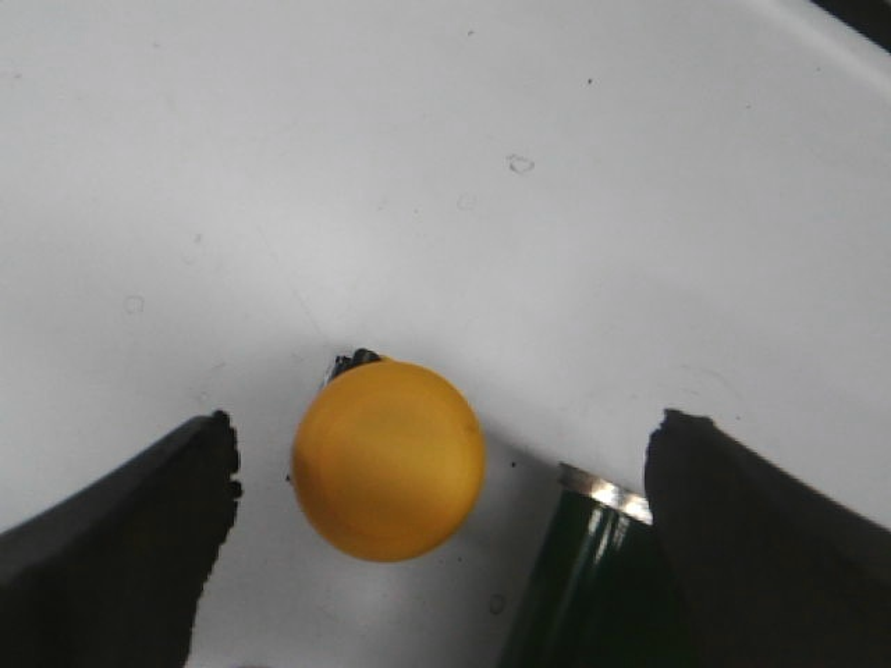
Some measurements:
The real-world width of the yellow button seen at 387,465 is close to 0.038 m.
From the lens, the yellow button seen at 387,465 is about 0.136 m away.
